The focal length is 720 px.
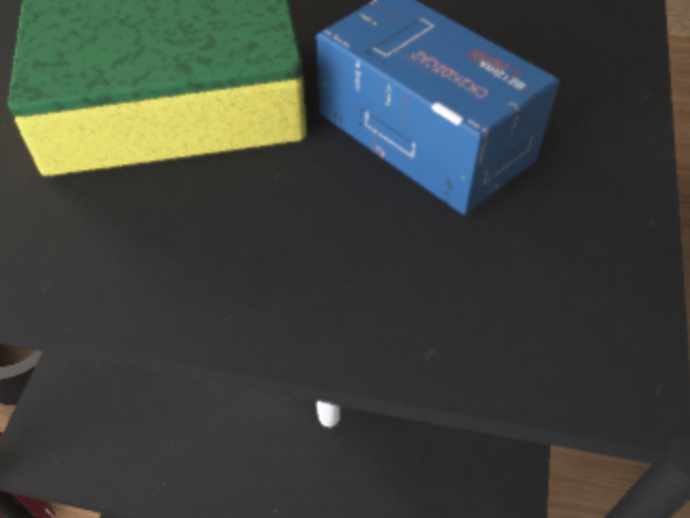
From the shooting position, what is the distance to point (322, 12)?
0.329 metres

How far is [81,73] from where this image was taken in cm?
25.0

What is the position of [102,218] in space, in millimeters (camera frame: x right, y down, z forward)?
(-87, -14, 254)

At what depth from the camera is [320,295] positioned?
0.764ft

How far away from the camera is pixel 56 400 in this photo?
410 mm

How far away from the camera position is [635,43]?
31.1 cm

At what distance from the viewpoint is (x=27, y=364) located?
59.0 cm

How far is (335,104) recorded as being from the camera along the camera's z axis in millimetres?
275

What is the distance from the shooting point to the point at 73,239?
24.8 cm

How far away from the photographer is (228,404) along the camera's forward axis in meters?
0.409
